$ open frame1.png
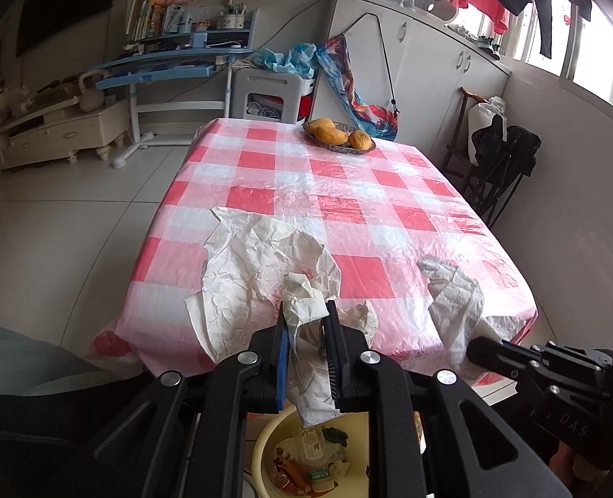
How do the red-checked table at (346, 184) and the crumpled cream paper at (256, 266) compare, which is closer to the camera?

crumpled cream paper

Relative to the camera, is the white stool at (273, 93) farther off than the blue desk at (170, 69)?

yes

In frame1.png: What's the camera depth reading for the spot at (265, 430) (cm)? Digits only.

25.6

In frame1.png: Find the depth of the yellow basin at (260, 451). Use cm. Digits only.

23.3

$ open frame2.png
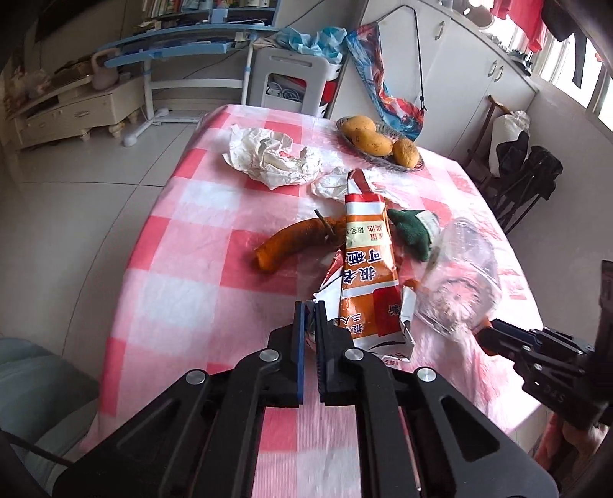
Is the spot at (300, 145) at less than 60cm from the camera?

yes

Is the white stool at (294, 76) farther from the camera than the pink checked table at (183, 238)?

yes

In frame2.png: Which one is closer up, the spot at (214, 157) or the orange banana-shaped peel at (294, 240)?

orange banana-shaped peel at (294, 240)

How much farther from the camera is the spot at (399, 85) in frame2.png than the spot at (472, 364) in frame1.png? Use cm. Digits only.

75.6

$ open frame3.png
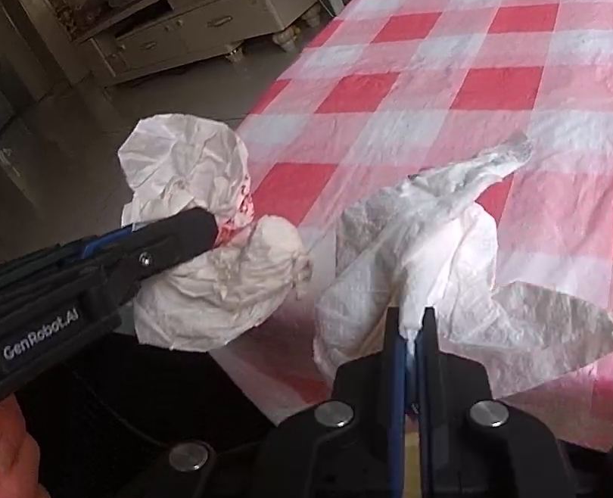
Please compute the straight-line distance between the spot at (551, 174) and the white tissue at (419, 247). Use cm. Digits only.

13.3

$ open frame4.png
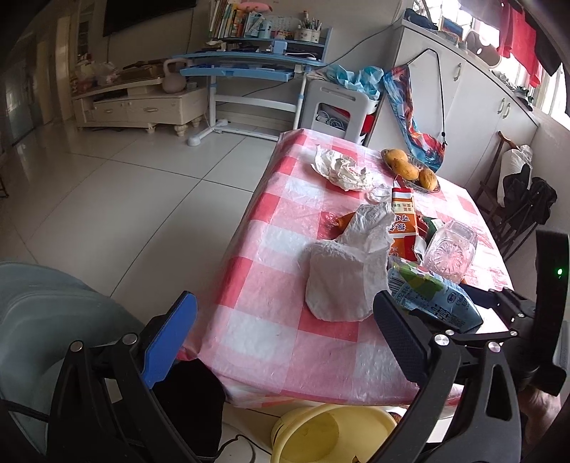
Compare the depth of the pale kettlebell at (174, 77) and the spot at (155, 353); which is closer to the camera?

spot at (155, 353)

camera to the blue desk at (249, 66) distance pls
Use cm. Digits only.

80.5

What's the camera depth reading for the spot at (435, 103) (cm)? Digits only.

85.0

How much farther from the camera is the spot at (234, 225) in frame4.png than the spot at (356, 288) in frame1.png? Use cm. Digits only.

60.2

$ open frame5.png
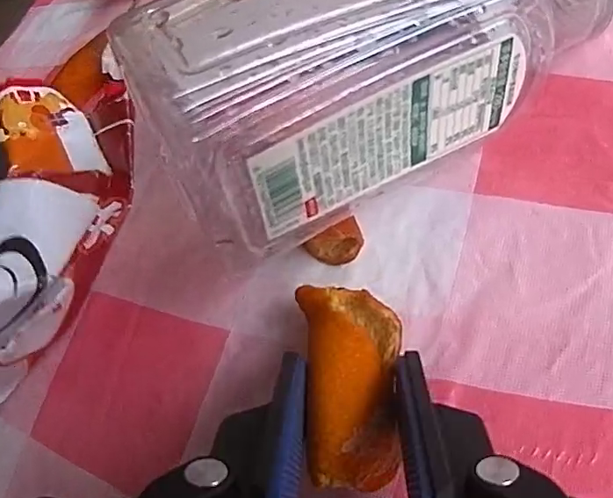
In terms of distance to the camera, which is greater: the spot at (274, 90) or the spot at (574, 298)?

spot at (574, 298)

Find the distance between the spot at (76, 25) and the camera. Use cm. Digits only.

27.5

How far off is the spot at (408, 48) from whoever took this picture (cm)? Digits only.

10.5

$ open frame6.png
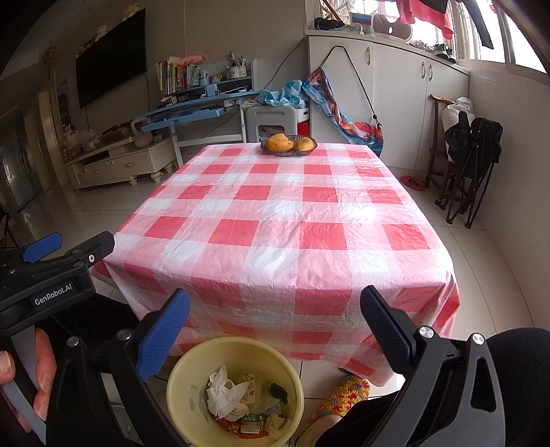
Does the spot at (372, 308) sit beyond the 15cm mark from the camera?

no

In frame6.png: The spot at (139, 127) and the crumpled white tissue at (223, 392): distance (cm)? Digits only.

175.4

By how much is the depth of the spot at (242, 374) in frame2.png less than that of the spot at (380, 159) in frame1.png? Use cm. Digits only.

40.1

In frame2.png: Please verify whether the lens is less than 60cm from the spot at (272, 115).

yes

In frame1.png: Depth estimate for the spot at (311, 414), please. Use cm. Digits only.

9.3

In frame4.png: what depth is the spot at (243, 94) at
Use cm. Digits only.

131.0

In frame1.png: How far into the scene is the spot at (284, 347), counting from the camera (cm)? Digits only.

8.9

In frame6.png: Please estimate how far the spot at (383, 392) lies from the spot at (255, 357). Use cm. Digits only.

38.8

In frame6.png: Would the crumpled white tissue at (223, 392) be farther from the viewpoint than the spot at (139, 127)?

no

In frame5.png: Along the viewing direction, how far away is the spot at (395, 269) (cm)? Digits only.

14.4

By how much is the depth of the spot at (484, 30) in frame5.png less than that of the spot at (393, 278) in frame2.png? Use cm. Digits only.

2.7

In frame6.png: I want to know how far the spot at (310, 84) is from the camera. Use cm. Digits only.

103.3

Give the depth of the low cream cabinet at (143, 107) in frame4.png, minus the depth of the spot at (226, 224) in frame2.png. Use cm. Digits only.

93.7

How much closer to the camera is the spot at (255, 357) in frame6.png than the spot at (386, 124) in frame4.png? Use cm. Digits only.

70.2

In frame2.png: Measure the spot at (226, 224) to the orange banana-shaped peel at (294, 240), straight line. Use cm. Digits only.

6.1

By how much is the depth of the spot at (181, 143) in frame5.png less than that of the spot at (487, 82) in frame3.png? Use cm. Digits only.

18.3

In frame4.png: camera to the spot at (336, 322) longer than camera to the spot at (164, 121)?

no

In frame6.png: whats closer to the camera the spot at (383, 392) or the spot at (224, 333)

spot at (224, 333)

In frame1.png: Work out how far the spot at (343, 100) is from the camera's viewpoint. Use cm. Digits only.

111.1

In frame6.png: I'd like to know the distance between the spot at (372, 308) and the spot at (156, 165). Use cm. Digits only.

174.5

